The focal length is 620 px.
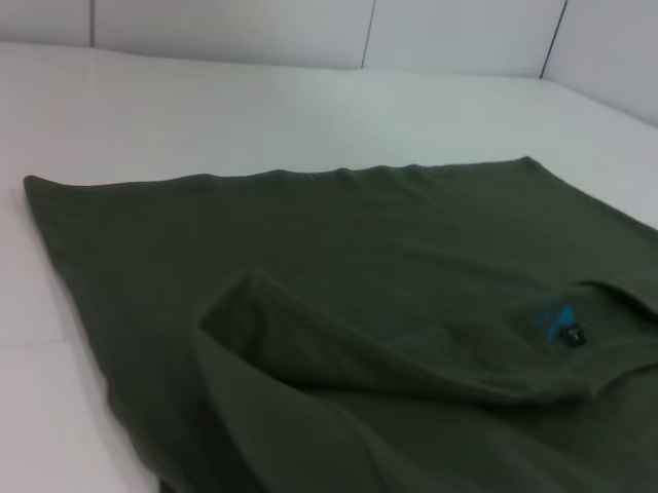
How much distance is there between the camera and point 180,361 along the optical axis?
31.8cm

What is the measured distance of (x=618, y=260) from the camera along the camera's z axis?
511 millimetres

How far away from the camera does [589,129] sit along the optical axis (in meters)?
0.861

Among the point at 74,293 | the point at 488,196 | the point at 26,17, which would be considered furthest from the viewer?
the point at 26,17

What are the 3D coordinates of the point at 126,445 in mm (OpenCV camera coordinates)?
(-83, 83, 268)

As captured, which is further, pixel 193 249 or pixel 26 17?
pixel 26 17

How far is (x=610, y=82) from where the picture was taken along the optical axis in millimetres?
1002

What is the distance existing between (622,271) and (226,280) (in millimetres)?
313

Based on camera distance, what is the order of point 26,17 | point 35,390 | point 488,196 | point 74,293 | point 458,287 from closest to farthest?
point 35,390
point 74,293
point 458,287
point 488,196
point 26,17

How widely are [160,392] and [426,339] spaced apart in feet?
0.514

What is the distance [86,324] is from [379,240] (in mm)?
221

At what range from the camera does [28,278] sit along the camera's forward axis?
35.9 centimetres

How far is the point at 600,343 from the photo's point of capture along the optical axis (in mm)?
399

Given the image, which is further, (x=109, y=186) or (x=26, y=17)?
(x=26, y=17)

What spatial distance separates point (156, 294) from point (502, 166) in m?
0.429

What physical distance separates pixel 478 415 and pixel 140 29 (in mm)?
678

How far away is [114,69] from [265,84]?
0.180 metres

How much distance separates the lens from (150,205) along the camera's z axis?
1.498 ft

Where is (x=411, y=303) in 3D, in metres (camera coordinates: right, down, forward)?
(0.058, 0.034, 0.402)

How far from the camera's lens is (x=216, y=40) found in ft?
2.774

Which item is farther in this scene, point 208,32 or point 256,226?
point 208,32

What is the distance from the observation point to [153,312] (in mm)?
349

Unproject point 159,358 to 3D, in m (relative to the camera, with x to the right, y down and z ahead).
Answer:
(-0.082, 0.055, 0.317)
